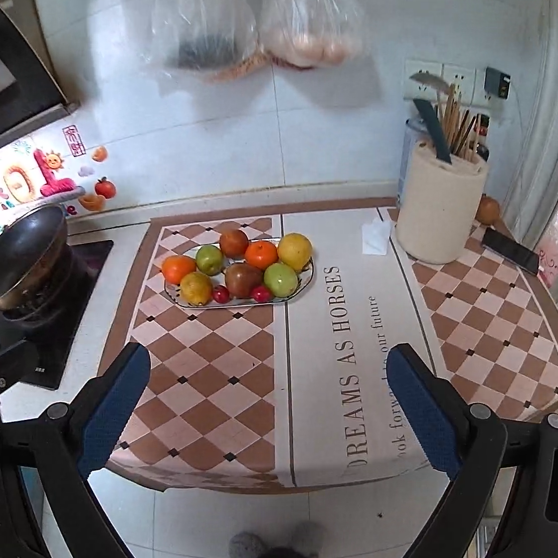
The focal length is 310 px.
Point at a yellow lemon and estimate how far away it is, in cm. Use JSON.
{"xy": [294, 252], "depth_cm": 52.1}
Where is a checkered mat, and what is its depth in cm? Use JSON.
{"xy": [210, 370], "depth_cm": 45.3}
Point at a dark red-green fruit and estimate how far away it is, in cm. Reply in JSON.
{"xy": [242, 279], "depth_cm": 49.9}
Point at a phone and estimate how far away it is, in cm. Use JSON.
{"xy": [511, 251], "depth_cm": 52.6}
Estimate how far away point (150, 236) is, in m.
0.70
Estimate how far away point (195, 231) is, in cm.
69.5
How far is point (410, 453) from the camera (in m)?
0.33
